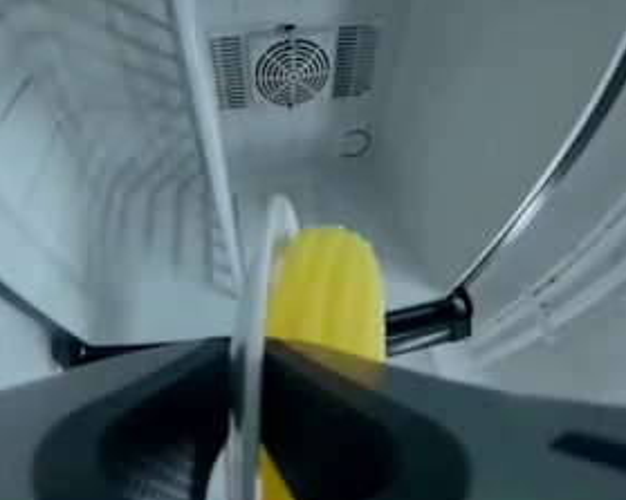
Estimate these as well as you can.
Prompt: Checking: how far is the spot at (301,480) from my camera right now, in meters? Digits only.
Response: 0.097

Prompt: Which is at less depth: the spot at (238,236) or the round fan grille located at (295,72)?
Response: round fan grille located at (295,72)

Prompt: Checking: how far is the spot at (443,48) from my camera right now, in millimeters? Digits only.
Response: 280

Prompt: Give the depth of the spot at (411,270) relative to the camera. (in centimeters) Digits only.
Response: 41.1

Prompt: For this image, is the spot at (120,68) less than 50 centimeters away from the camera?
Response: yep

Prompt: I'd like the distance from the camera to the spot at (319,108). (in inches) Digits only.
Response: 14.7

